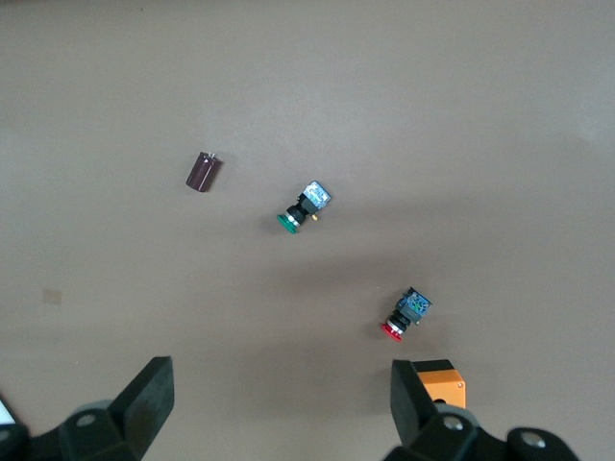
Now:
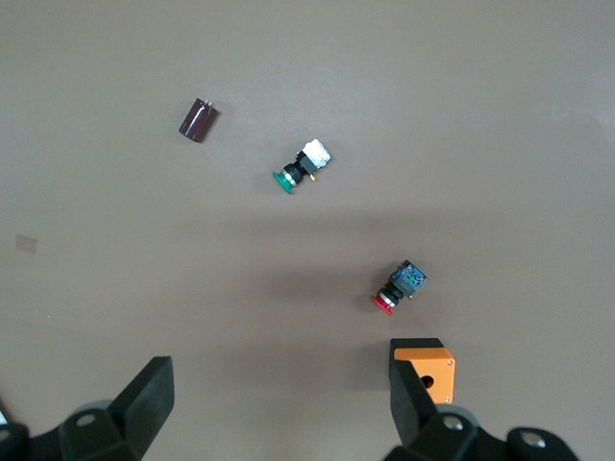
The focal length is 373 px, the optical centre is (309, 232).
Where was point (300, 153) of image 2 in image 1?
[301, 195]
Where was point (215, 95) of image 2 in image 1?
[217, 146]
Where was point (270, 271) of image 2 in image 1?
[281, 306]
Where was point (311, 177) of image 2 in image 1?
[313, 216]
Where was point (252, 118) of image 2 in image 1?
[253, 165]
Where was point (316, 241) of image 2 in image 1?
[323, 275]
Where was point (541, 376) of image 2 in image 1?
[553, 390]
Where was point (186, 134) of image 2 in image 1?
[193, 186]
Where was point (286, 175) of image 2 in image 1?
[289, 217]
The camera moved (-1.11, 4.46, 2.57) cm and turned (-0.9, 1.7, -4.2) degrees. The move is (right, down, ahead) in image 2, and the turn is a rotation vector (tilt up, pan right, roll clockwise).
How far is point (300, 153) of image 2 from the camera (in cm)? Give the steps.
Match in image 1: (301, 195)
Lens distortion: small
With the camera's turn undone = (301, 195) rotated by (0.9, -1.7, 4.2) degrees = (293, 188)
Parallax in y = 188 - 153 = 35 px
Pixels from centre = 188 - 232 = -44 px
Depth = (focal length * move down - pixels from centre * move ahead) / parallax = (373 * 4.46 - (-44) * 2.57) / 35 = (1663.58 - (-113.08)) / 35 = 1776.66 / 35 = 50.8 cm
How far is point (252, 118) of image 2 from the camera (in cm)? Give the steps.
Match in image 1: (253, 165)
Lens distortion: small
With the camera's turn undone = (253, 165) rotated by (0.9, -1.7, 4.2) degrees = (247, 154)
Parallax in y = 154 - 118 = 36 px
Pixels from centre = 154 - 232 = -78 px
Depth = (focal length * move down - pixels from centre * move ahead) / parallax = (373 * 4.46 - (-78) * 2.57) / 36 = (1663.58 - (-200.46)) / 36 = 1864.04 / 36 = 51.8 cm
